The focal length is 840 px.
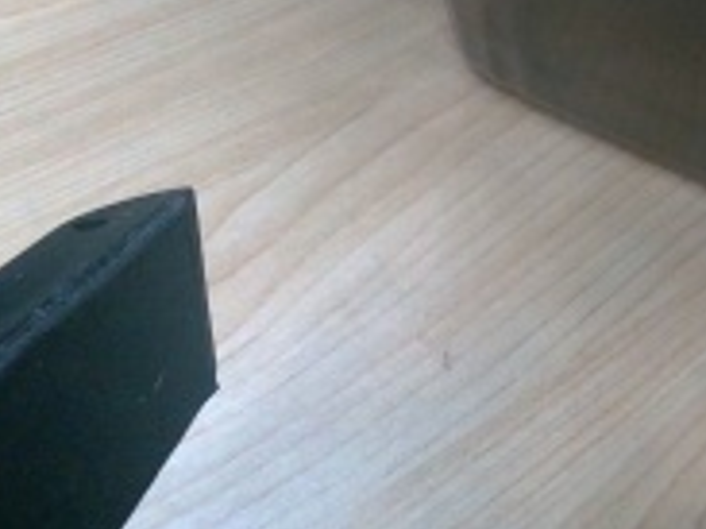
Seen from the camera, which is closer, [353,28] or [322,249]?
[322,249]

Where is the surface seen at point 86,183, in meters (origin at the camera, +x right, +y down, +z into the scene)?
(-0.063, -0.021, 0.223)

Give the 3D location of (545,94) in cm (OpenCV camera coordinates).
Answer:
(4.7, -4.2, 20.0)

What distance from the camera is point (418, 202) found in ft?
0.658

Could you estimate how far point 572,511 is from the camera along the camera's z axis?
6.21 inches

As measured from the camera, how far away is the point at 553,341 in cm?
17.6

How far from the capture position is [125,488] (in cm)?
8.2

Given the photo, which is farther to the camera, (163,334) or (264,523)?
(264,523)

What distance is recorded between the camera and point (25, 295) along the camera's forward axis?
7.4cm

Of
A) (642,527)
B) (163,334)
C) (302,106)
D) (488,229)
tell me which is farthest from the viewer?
(302,106)

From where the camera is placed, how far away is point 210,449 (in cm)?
18.1

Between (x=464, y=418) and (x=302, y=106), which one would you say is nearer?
(x=464, y=418)

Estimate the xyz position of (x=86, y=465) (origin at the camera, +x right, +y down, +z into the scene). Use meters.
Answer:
(-0.021, 0.016, 0.076)

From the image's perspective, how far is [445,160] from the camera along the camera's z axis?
8.08 inches

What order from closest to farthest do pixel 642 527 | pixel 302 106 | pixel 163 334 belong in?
pixel 163 334 → pixel 642 527 → pixel 302 106

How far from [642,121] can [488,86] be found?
4.5 cm

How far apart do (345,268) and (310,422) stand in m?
0.036

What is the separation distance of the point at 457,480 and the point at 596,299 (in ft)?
0.159

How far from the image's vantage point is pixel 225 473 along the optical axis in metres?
0.178

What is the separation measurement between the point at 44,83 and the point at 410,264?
0.389ft

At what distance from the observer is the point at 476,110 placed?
211mm

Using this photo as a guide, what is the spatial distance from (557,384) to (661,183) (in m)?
0.056

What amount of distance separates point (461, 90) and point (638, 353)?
85mm
